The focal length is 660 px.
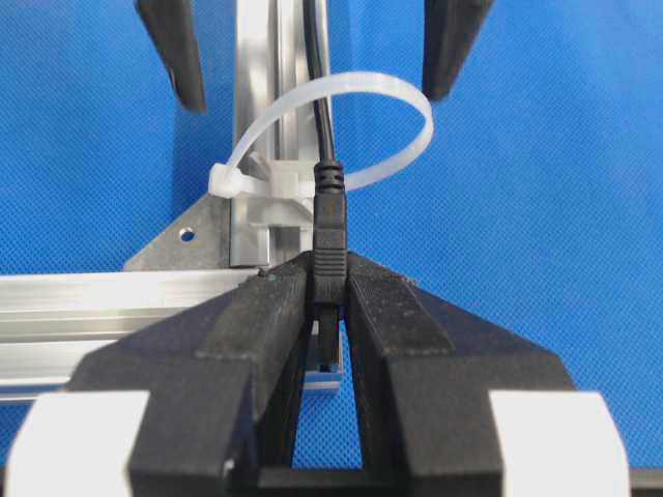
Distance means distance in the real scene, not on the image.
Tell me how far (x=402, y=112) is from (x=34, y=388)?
0.489ft

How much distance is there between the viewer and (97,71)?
0.237 m

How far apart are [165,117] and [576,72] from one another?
15.2 centimetres

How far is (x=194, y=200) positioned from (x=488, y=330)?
148mm

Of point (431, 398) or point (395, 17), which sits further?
point (395, 17)

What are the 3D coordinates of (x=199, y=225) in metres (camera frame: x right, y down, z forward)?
(-0.034, -0.005, 0.188)

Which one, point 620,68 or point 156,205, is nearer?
point 156,205

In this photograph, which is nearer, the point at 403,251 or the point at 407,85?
the point at 407,85

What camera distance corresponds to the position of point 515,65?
246 millimetres

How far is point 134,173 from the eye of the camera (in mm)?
222

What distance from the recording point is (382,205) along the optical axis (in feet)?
0.724

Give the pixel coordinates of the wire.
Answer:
[322, 105]

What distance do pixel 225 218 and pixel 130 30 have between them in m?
0.102

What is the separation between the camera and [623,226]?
22.1cm

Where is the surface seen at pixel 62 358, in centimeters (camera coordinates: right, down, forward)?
(-6.5, 2.9, 16.6)

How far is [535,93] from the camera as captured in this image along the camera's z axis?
0.241 meters

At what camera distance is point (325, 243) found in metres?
0.145

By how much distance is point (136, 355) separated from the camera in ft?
0.250
